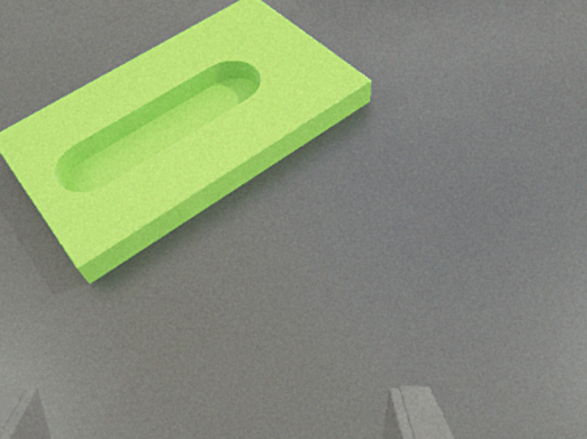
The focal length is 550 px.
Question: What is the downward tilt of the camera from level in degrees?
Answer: 54

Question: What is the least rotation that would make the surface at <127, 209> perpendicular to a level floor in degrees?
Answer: 90

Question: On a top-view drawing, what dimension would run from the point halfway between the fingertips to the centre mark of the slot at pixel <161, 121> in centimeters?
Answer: 20.6

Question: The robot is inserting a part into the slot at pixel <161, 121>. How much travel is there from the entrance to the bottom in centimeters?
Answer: 1.3

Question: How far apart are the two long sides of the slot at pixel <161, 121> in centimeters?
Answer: 3.7

